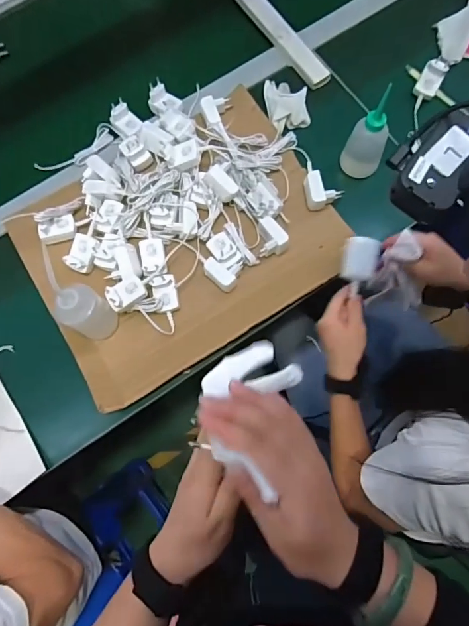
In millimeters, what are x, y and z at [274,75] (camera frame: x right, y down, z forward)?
(76, -449, 807)

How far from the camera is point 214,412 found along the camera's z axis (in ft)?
1.011

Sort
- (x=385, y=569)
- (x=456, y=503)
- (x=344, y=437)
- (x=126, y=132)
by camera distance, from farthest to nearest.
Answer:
(x=126, y=132) → (x=344, y=437) → (x=456, y=503) → (x=385, y=569)

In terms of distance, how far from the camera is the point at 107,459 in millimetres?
1200

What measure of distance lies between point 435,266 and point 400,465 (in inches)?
10.82

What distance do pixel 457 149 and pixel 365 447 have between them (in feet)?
1.322

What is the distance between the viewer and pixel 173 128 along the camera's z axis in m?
0.757

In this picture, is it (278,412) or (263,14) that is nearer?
(278,412)

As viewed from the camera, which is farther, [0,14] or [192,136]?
[0,14]

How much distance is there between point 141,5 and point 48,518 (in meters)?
1.089

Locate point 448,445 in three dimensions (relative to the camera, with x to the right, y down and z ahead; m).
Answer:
(0.208, 0.129, 0.416)

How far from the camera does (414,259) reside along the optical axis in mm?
595

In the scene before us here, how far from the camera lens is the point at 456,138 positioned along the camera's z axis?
352mm

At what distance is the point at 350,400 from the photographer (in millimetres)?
595

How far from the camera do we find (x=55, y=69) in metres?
0.917

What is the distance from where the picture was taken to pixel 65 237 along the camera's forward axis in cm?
73.6

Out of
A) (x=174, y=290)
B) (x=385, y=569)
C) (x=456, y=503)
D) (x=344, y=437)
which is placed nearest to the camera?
(x=385, y=569)

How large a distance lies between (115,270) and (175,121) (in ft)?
0.945

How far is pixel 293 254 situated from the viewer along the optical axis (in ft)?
2.411

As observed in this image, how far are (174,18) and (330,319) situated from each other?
843mm

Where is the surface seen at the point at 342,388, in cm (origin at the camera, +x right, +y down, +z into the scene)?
(15.1, 10.6, 59.9)

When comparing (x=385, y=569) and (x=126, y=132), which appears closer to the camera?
(x=385, y=569)

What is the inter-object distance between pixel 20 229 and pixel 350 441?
2.120ft
